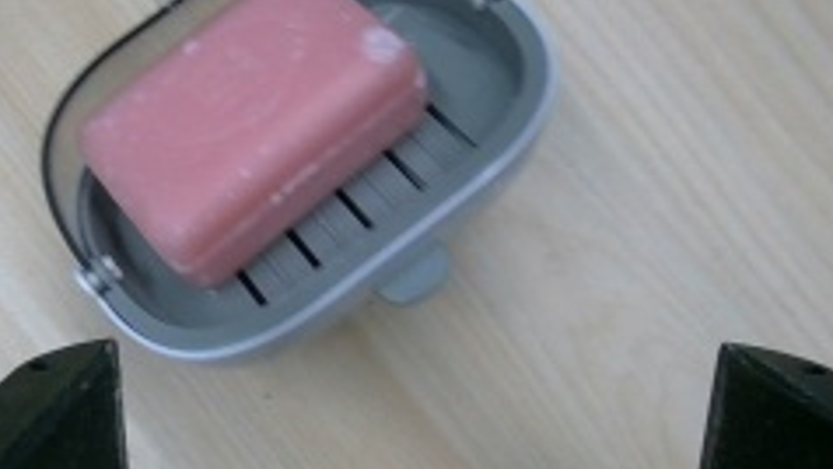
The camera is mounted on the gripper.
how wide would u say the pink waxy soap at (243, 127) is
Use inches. 1.9 in
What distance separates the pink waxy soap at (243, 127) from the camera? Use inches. 7.0 in
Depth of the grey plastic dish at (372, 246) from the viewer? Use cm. 18.6 cm
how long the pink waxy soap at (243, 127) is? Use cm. 7.5 cm
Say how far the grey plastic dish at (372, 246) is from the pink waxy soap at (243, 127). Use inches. 1.6 in
